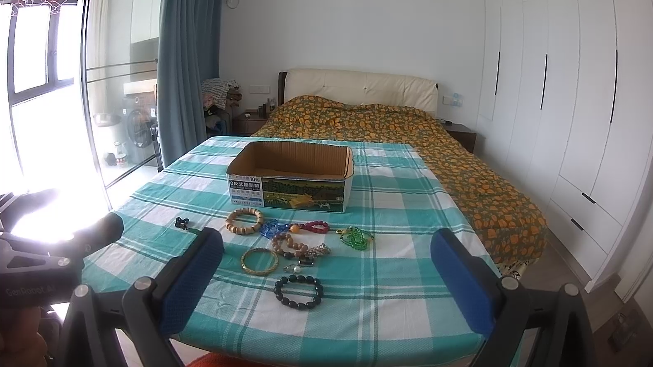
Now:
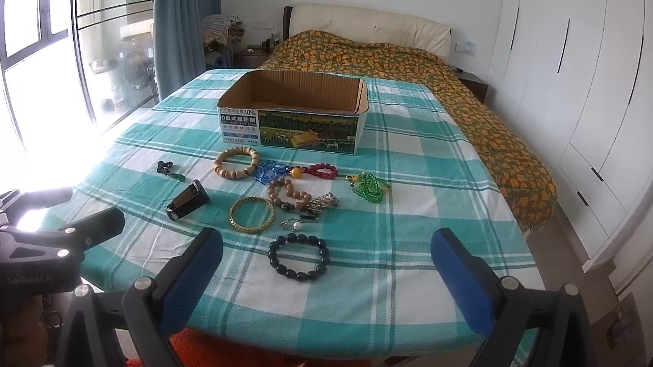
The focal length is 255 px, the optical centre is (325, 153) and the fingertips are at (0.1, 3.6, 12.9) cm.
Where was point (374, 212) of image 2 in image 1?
[360, 257]
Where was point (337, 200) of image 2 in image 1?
[329, 249]
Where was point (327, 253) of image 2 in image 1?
[321, 289]
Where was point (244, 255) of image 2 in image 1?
[254, 292]
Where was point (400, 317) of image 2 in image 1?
[383, 335]
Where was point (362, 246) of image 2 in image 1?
[350, 283]
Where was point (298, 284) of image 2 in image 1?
[299, 311]
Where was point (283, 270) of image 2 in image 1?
[287, 302]
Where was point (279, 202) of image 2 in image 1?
[282, 252]
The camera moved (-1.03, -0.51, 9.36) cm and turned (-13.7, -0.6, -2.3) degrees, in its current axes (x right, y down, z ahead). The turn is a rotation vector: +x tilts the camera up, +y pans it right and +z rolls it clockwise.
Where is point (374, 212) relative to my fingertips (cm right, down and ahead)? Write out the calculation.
Same point in image 1: (360, 257)
Lens distortion: too large to triangulate
Estimated depth ~ 36.5 cm
Right of the camera ~ 7.3 cm
Down from the camera ~ 8.8 cm
From the fingertips = (right, down, depth) - fingertips = (7.3, 8.8, 36.5) - (0.1, 3.6, 12.9) = (7.2, 5.2, 23.6) cm
Between the fingers? no
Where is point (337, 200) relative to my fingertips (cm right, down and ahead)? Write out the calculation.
Same point in image 1: (329, 249)
Lens distortion: too large to triangulate
Estimated depth ~ 36.8 cm
Right of the camera = (x - centre x) * depth / focal length = (337 - 325) * 36.8 / 255 = 1.7 cm
Down from the camera = (y - centre y) * depth / focal length = (200 - 153) * 36.8 / 255 = 6.8 cm
From the fingertips = (right, down, depth) - fingertips = (1.7, 6.8, 36.8) - (0.1, 3.6, 12.9) = (1.6, 3.2, 23.9) cm
Between the fingers? no
